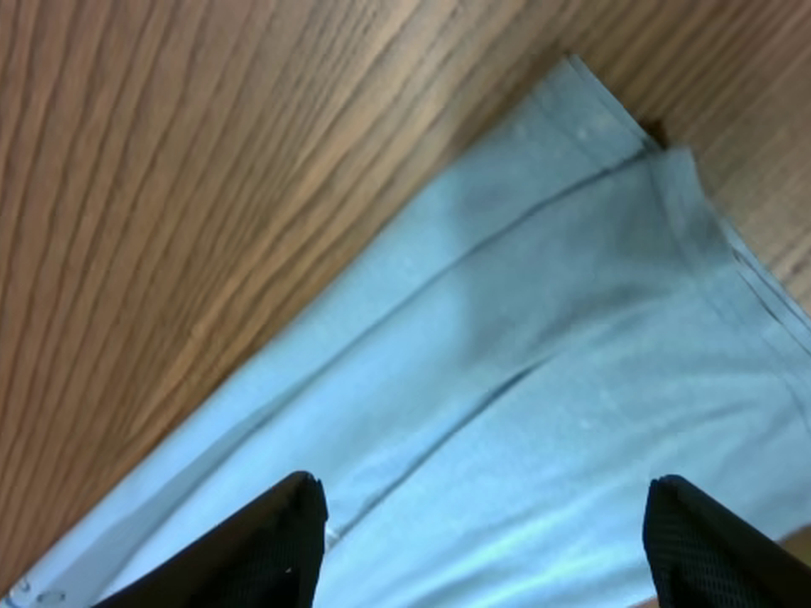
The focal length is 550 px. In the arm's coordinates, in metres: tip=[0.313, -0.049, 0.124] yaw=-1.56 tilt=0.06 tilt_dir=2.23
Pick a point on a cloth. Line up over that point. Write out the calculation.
Cloth: at (553, 352)
Going straight down, the gripper lands at: (502, 239)
Error right in the picture ≈ 0.022 m
Error up in the picture ≈ -0.049 m
Picture right, in the arm's axes = (cos(yaw), sin(yaw)) = (cos(-1.56), sin(-1.56)) = (0.011, -1.000)
Picture up, in the arm's axes = (-sin(yaw), cos(yaw)) = (1.000, 0.011)
Move = error right × picture right + error up × picture up = 0.022 × (0.011, -1.000) + (-0.049) × (1.000, 0.011) = (-0.049, -0.023) m
Target = tip + move = (0.313, -0.049) + (-0.049, -0.023) = (0.264, -0.072) m
Distance to move = √((-0.049)² + (-0.023)²) = 0.054 m
Already lined up (within 0.02 m)? 0.054 ≥ 0.02, so no
